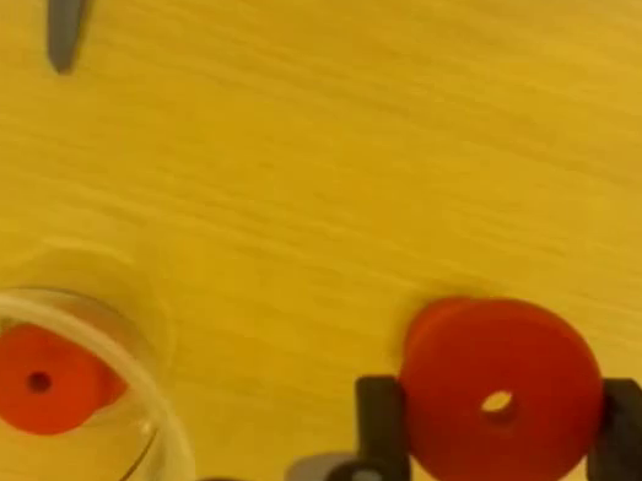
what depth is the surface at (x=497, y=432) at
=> 6.3 inches
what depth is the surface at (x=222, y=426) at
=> 12.2 inches
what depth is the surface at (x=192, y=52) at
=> 11.0 inches
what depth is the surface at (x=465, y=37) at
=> 11.1 inches
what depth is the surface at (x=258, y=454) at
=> 12.3 inches
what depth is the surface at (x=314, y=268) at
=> 11.7 inches
